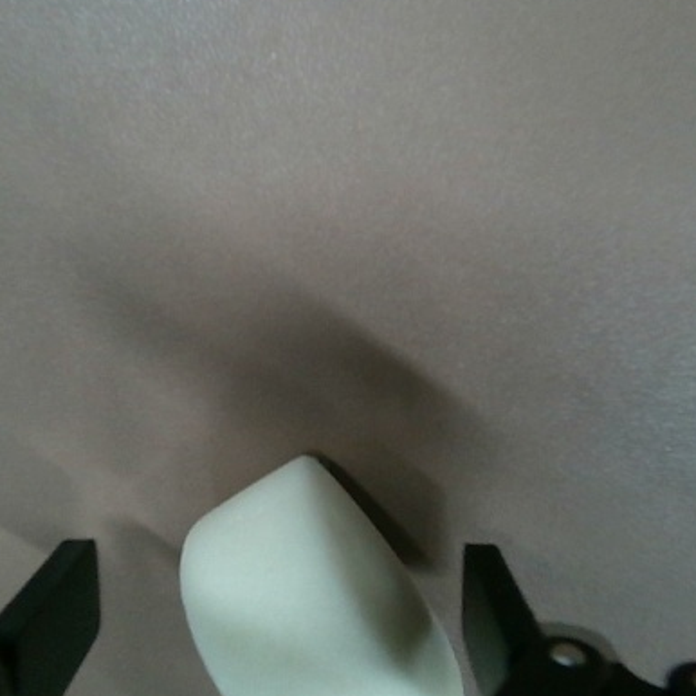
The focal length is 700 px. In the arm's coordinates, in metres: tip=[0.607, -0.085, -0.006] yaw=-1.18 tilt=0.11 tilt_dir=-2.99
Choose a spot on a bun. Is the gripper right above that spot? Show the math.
Bun: pixel (318, 637)
Where the gripper would land: (279, 591)
Gap right in the image: about 0.010 m
Gap up in the image: about 0.009 m, ignoring height (the point only appears below the landing spot because of the viewpoint)
Image right, in the arm's axes = (cos(yaw), sin(yaw)) = (cos(-1.18), sin(-1.18)) = (0.381, -0.925)
Image up, in the arm's axes = (-sin(yaw), cos(yaw)) = (0.925, 0.381)
Move = gap right * image right + gap up * image up = 0.010 * (0.381, -0.925) + 0.009 * (0.925, 0.381) = (0.012, -0.006) m
Target = tip + move = (0.607, -0.085) + (0.012, -0.006) = (0.619, -0.091) m
Distance to move = sqrt(0.012^2 + (-0.006)^2) = 0.013 m
Lined up (within 0.02 m)? 0.013 < 0.02, so yes
